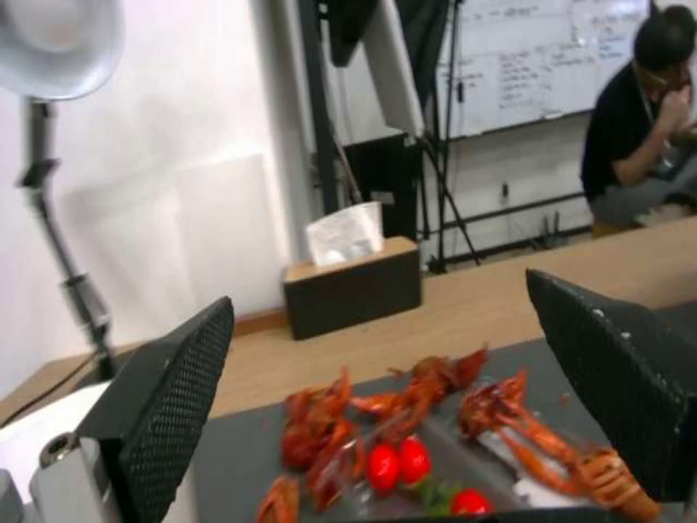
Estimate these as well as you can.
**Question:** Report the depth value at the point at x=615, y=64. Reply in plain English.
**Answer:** Around 2.41 metres.

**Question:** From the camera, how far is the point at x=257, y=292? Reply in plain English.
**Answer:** Its depth is about 0.64 metres.

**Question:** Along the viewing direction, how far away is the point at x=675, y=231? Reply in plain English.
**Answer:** 0.65 metres or so.

